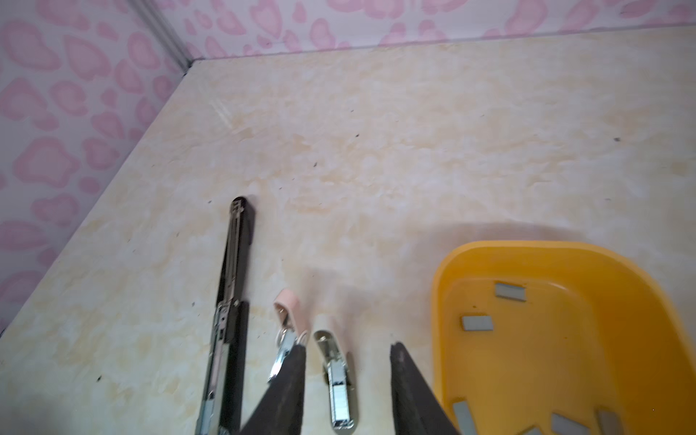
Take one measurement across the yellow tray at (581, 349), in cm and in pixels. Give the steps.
True size ≈ 13.9 cm
Opposite edges: (563, 242), (563, 415)
Size in the image = 415 − 242 = 173 px
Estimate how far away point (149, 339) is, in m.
0.322
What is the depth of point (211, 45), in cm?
62.0
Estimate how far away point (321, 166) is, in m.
0.386
